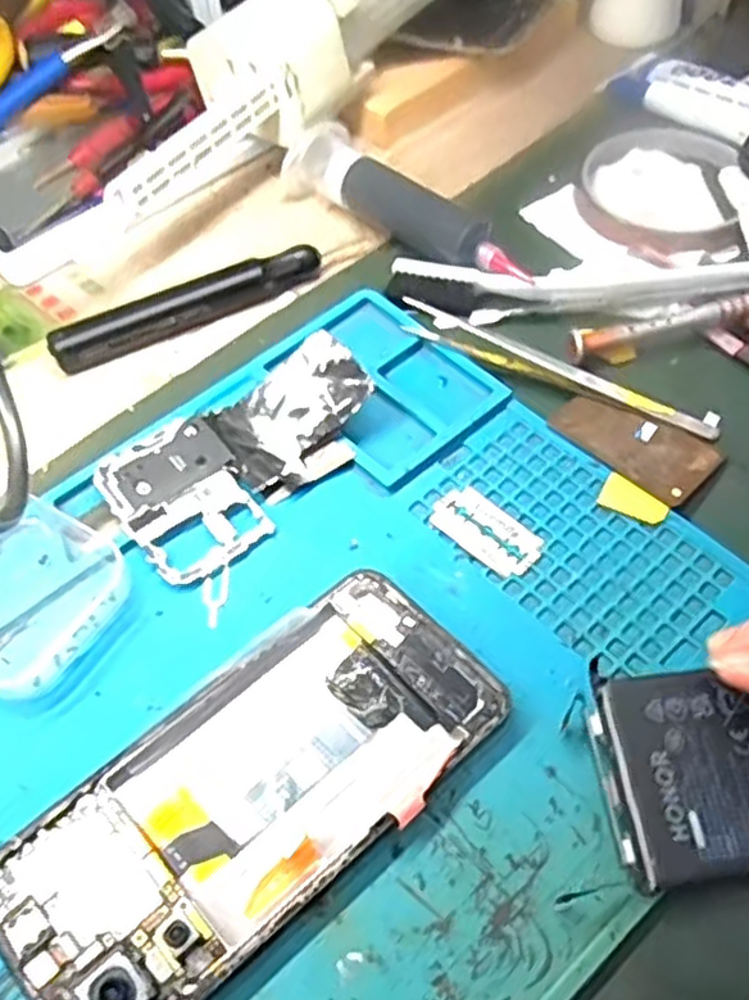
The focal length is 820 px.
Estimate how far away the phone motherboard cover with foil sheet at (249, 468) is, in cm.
31.0
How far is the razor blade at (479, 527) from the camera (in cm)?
29.9
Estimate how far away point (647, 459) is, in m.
0.315
